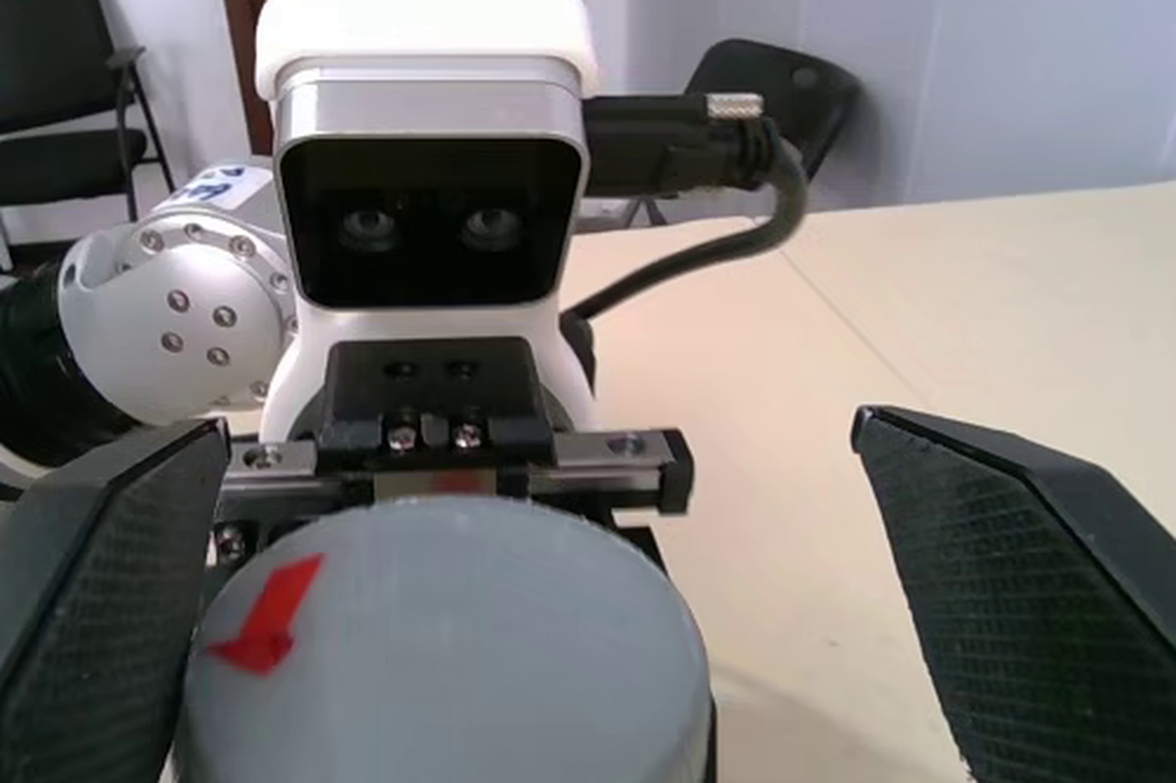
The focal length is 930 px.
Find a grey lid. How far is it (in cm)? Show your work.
Location: (445, 683)
Edge pixels: (182, 712), (711, 712)
Apparent size = 711 − 182 = 529 px
True size ≈ 4.6 cm
Distance = focal length × true size ÷ apparent size = 930 × 4.6 ÷ 529 = 8.1 cm
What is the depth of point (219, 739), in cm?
7.7
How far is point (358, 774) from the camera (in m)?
0.07
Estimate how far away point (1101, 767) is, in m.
0.06
